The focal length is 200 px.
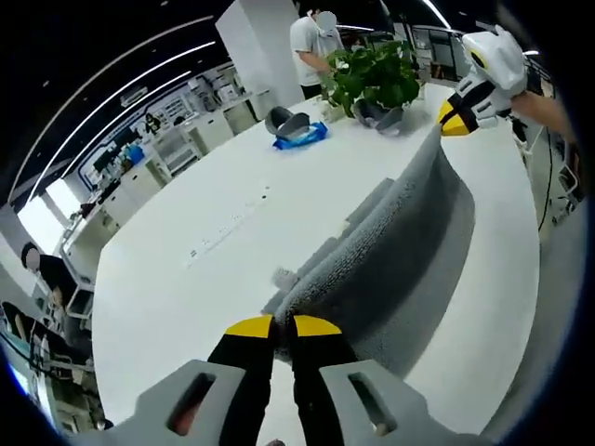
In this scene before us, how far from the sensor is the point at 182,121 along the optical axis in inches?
166.13

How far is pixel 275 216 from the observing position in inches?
15.09

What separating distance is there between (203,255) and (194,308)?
115mm

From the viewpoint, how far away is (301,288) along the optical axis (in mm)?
118

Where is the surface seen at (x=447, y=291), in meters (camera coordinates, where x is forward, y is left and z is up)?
(0.181, -0.197, -0.082)

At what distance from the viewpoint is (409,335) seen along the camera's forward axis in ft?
0.545

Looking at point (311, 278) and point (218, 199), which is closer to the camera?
point (311, 278)

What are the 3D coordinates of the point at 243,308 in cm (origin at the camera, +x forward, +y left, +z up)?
(26.7, 7.2, -12.0)

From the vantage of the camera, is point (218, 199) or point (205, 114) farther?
point (205, 114)

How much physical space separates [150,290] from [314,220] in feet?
1.299

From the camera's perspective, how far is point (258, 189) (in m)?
0.470

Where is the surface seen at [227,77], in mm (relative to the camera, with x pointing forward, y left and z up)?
(4807, 2090, 4814)

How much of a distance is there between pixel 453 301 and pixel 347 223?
20.9 centimetres

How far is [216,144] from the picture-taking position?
2.298 meters

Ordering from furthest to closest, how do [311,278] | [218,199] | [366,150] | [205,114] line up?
1. [205,114]
2. [218,199]
3. [366,150]
4. [311,278]

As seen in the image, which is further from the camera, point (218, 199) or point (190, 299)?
point (218, 199)

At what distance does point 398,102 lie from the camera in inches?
17.12

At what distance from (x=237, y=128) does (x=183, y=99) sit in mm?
3127

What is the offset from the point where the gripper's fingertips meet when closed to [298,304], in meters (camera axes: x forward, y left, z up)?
(-0.011, -0.007, 0.003)

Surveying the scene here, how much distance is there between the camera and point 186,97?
4.553 metres

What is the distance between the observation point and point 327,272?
121 mm

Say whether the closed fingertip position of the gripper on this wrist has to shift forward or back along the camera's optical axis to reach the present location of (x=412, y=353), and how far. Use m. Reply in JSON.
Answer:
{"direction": "forward", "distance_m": 0.030}

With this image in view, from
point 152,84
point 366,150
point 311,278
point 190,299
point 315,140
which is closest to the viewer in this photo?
point 311,278

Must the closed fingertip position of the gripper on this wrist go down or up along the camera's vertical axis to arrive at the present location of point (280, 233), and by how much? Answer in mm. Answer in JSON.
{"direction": "up", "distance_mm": 37}

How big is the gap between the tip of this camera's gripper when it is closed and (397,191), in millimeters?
119

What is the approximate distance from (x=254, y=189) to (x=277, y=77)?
297.7cm

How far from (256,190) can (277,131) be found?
217 mm
